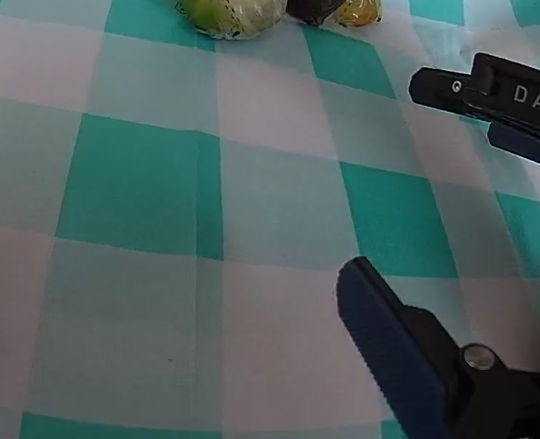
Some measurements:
- point-to-point distance the surface at 299,25–the surface at 206,176: 15 cm
- depth at the surface at 214,325: 14 cm
- estimated depth of the surface at 103,141: 16 cm
